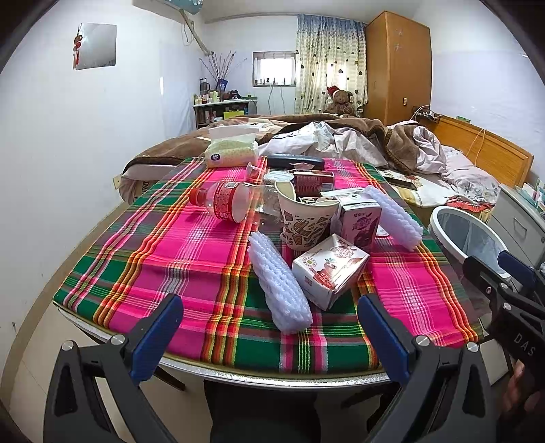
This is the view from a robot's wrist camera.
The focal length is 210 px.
**Question:** depth of the surface at (x=221, y=196)
Measure in m. A rough figure will do.
**Answer:** 0.28 meters

**Question:** farther from camera: the surface at (x=212, y=214) or the surface at (x=152, y=271)?
**Answer:** the surface at (x=212, y=214)

**Question:** What depth would a depth sensor at the camera report for the surface at (x=248, y=286) in m? A rough figure will do.
**Answer:** 0.22 meters

**Question:** Which sits closer to the camera, the surface at (x=278, y=112) or the surface at (x=269, y=225), in this frame?
**Answer:** the surface at (x=269, y=225)

**Question:** the depth at the surface at (x=200, y=191) in m? A rough figure will do.
**Answer:** 0.32 meters

**Question:** what's the real distance the surface at (x=152, y=271) to the surface at (x=200, y=191)
Measure in m. A rough figure will do.
**Answer:** 0.15 meters

